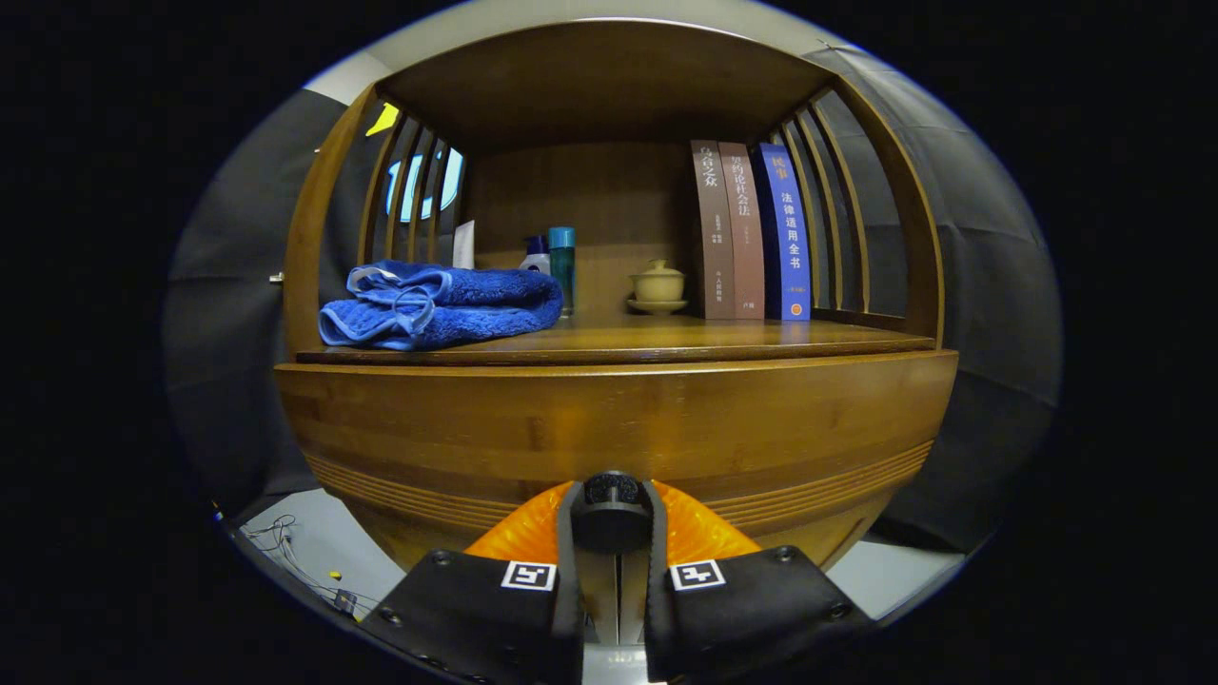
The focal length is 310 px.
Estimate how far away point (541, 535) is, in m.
0.087
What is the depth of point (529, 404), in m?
0.129
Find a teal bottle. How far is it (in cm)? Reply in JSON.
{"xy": [561, 266], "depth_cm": 39.4}
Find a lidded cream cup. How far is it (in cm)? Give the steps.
Location: (658, 285)
Edge pixels: (632, 287), (683, 287)
Span in pixels = 683 - 632 = 51 px
Physical span ~ 6.8 cm
Depth = focal length * physical span / span in pixels = 310 * 6.8 / 51 = 41.3 cm
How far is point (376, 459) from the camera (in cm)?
13.3
